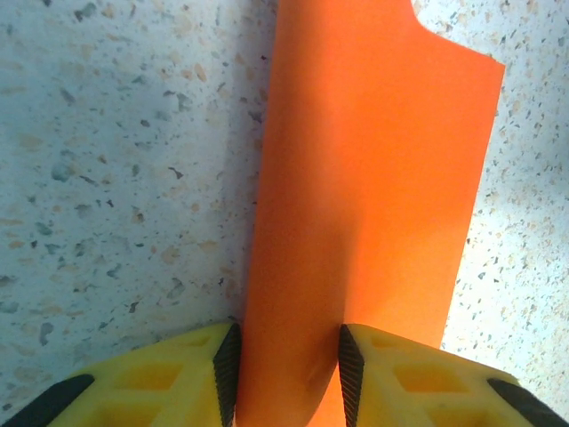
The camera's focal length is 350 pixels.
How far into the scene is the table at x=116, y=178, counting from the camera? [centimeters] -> 7.1 cm
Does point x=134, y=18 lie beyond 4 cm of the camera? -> yes
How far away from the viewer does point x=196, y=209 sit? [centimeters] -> 8.1 cm
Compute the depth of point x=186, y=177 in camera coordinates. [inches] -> 3.1 in
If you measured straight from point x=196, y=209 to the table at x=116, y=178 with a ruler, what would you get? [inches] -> 0.7 in
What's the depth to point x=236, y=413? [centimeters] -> 9.4 cm
